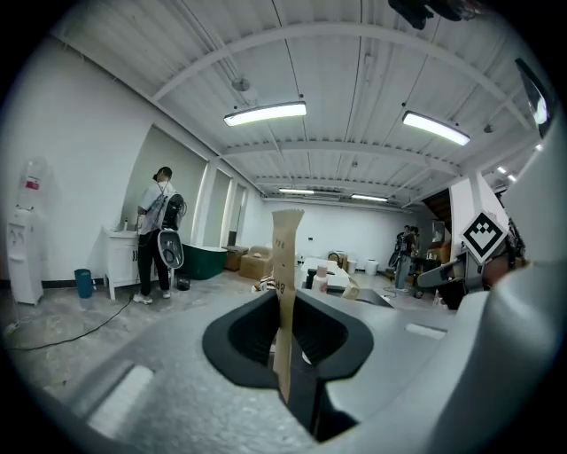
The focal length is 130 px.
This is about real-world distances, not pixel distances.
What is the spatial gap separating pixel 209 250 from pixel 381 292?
12.931ft

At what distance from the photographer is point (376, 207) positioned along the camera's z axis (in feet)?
14.73

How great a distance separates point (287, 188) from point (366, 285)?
3.89 meters

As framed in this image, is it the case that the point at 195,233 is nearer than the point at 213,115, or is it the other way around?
the point at 213,115

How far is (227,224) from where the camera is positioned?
3883mm

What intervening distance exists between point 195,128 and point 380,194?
5.51 m

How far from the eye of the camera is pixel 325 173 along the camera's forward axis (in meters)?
3.67

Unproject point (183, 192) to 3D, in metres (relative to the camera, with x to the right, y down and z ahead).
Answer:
(-2.121, -0.684, 2.465)

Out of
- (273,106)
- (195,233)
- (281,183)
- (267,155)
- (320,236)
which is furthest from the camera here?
(320,236)

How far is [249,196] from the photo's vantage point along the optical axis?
4838mm

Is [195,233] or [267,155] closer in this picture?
[195,233]

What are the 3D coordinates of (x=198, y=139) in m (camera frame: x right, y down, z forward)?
(-1.870, -1.884, 2.384)

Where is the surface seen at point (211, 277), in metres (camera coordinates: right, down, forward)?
(-1.483, 1.095, 2.498)

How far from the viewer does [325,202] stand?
16.275 ft

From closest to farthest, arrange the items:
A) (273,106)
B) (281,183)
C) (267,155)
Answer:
(273,106)
(267,155)
(281,183)

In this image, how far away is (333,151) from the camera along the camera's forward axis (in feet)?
7.55

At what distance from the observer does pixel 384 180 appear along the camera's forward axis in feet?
10.81

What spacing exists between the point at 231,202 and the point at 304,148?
265.2cm

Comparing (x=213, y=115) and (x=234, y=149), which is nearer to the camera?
(x=213, y=115)

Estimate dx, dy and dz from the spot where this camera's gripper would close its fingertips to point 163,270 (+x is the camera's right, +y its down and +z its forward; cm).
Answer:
(-154.2, 53.3, 123.2)

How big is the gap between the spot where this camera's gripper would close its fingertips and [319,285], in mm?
289

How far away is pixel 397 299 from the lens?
2.09 meters

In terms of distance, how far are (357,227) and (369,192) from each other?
4.537 ft

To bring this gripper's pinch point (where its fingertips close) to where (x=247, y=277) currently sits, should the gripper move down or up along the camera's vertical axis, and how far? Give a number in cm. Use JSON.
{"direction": "down", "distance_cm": 115.5}

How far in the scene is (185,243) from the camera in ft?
8.68

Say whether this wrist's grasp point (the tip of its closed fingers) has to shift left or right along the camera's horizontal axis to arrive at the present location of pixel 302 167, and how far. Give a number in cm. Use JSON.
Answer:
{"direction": "right", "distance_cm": 54.4}

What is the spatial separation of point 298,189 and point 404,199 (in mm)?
3982
